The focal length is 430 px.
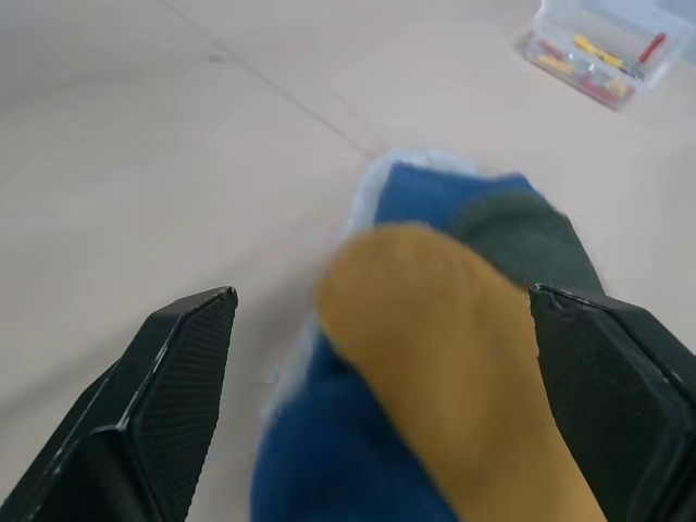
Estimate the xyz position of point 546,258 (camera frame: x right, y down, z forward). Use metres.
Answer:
(0.089, -0.001, 0.186)

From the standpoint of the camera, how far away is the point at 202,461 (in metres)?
0.08

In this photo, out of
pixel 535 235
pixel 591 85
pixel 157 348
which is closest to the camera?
pixel 157 348

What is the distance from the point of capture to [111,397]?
6.1 cm

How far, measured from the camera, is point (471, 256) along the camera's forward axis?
14.8cm

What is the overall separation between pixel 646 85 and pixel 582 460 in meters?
0.39

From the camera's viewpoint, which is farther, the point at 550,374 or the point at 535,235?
the point at 535,235

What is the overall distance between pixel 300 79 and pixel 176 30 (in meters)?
0.09

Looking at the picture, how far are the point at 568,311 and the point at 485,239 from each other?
10.6 centimetres

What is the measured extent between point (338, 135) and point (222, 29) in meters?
0.12

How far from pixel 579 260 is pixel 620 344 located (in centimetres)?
13.4

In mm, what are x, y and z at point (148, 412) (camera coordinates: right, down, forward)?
(-28, 22, 61)

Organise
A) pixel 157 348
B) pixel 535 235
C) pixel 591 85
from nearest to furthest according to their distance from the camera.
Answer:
1. pixel 157 348
2. pixel 535 235
3. pixel 591 85

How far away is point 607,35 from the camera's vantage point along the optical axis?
0.36 meters

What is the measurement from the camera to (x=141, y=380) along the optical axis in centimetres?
6.3

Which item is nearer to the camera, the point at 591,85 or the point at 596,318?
the point at 596,318

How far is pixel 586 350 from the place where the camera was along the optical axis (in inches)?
2.96

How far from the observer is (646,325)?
0.07 meters

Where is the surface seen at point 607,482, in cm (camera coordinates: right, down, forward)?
(4.3, 3.6, 6.8)

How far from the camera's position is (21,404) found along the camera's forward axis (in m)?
0.13

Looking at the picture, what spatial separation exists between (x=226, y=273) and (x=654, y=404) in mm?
145

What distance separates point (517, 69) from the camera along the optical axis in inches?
13.98

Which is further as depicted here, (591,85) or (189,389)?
(591,85)
